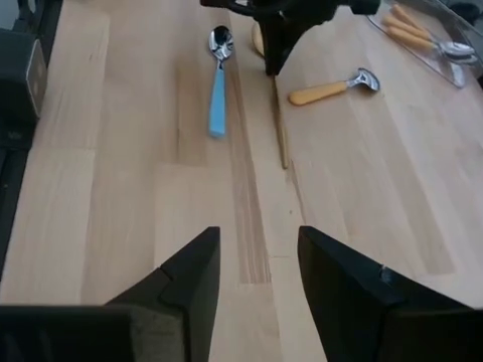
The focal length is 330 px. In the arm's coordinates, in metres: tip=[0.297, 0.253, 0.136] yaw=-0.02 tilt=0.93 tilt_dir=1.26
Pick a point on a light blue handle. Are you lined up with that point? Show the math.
Light blue handle: pixel (217, 105)
Going straight down, the gripper lands at: (172, 303)
Gap right in the image: about 0.027 m
Gap up in the image: about 0.188 m
Image right, in the arm's axes = (cos(yaw), sin(yaw)) = (cos(-0.02), sin(-0.02)) = (1.000, -0.020)
Image up, in the arm's axes = (-sin(yaw), cos(yaw)) = (0.020, 1.000)
Move = gap right * image right + gap up * image up = 0.027 * (1.000, -0.020) + 0.188 * (0.020, 1.000) = (0.031, 0.187) m
Goal = tip + move = (0.297, 0.253) + (0.031, 0.187) = (0.328, 0.440) m
Distance to move = sqrt(0.031^2 + 0.187^2) = 0.190 m
Lined up (within 0.02 m)? 0.190 >= 0.02, so no
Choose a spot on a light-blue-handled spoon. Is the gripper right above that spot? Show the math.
Light-blue-handled spoon: pixel (221, 44)
Going straight down, the gripper lands at: (172, 303)
Gap right in the image: about 0.030 m
Gap up in the image: about 0.280 m
Image right, in the arm's axes = (cos(yaw), sin(yaw)) = (cos(-0.02), sin(-0.02)) = (1.000, -0.020)
Image up, in the arm's axes = (-sin(yaw), cos(yaw)) = (0.020, 1.000)
Move = gap right * image right + gap up * image up = 0.030 * (1.000, -0.020) + 0.280 * (0.020, 1.000) = (0.036, 0.279) m
Goal = tip + move = (0.297, 0.253) + (0.036, 0.279) = (0.333, 0.532) m
Distance to move = sqrt(0.036^2 + 0.279^2) = 0.281 m
Lined up (within 0.02 m)? 0.281 >= 0.02, so no
